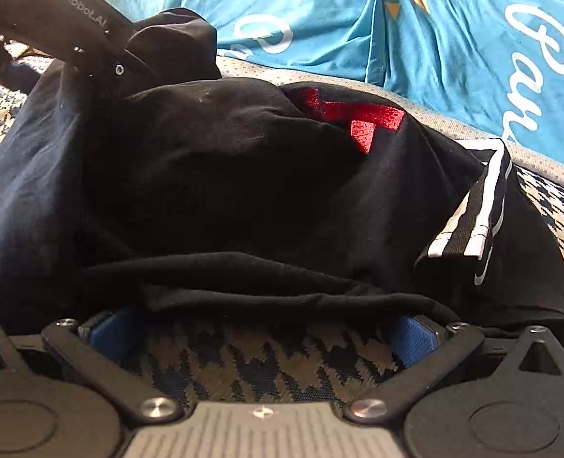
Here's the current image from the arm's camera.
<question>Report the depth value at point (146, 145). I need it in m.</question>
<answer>I'd say 0.139m.</answer>
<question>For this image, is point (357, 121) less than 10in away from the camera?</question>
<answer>yes</answer>
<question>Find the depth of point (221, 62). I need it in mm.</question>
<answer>I'd estimate 353mm.</answer>
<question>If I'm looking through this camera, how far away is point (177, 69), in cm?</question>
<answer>Its depth is about 20.0cm.</answer>
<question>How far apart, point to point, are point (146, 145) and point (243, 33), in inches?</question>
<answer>roughly 11.3in</answer>
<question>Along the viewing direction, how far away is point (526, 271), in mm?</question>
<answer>Around 131mm.</answer>
